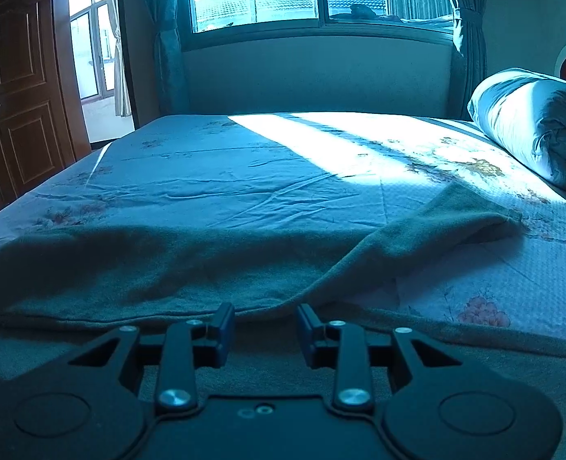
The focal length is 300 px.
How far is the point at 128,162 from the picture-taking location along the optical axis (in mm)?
755

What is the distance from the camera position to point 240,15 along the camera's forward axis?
1577 mm

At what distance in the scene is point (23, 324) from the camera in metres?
0.206

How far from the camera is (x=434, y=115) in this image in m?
1.491

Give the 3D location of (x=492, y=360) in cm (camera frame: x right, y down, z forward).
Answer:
(17.8, 10.7, 19.4)

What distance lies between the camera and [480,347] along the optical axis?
207 mm

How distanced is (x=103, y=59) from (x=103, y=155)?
347.1 centimetres

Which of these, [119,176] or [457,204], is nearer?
[457,204]

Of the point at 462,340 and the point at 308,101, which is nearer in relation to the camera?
the point at 462,340

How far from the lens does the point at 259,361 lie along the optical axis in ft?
0.713

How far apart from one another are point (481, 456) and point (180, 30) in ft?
6.643

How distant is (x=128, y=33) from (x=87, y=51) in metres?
2.475

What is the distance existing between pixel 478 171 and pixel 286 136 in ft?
1.641

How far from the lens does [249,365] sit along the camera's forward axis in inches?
8.47

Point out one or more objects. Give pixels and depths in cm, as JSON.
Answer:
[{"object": "bed", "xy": [232, 178], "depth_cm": 55.7}]

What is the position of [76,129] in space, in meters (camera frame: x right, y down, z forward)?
(-1.696, -0.860, 2.006)

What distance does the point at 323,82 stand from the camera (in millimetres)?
1508

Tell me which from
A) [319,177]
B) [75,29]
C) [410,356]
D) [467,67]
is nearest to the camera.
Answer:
[410,356]
